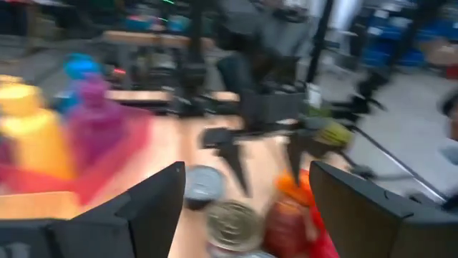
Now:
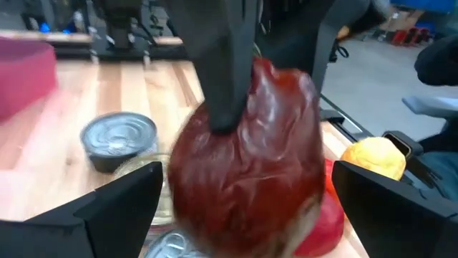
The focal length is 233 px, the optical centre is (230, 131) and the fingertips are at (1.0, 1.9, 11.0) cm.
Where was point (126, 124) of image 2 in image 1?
[203, 175]
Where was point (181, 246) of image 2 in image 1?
out of view
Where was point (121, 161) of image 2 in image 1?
[202, 203]
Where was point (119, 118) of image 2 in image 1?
[199, 170]
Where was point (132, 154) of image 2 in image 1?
[210, 198]
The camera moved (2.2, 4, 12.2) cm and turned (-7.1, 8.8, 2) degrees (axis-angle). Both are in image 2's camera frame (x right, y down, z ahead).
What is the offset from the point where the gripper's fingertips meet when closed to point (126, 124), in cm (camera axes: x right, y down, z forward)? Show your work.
Same point in image 1: (203, 175)
Lens distortion: small
Corrected for the turn = (203, 175) rotated by (7.1, -8.8, -2) degrees = (168, 148)
Disparity in x = 168 - 126 = 42 px
Pixels from centre = 168 - 230 = -62 px
Depth = (focal length * move right - pixels from centre * move ahead) / disparity = (233 * 2.2 - (-62) * 12.2) / 42 = (512.6 - (-756.4)) / 42 = 1269 / 42 = 30.2 cm
Right of the camera = (x - centre x) * depth / focal length = (126 - 230) * 30.2 / 233 = -13.5 cm
Down from the camera = (y - centre y) * depth / focal length = (124 - 131) * 30.2 / 233 = -0.9 cm
From the fingertips = (right, down, depth) - fingertips = (-13.5, -0.9, 30.2) - (1.0, 1.9, 11.0) = (-14.5, -2.8, 19.2) cm
Would the fingertips close on that exact spot? no
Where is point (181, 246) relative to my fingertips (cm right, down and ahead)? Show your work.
Same point in image 1: out of view, so can't triangulate
Depth by eye ≈ 18.8 cm
Right of the camera = (x - centre x) * depth / focal length = (181 - 230) * 18.8 / 233 = -4.0 cm
Down from the camera = (y - centre y) * depth / focal length = (246 - 131) * 18.8 / 233 = 9.3 cm
From the fingertips = (right, down, depth) - fingertips = (-4.0, 9.3, 18.8) - (1.0, 1.9, 11.0) = (-5.0, 7.4, 7.8) cm
Would the fingertips close on that exact spot? no
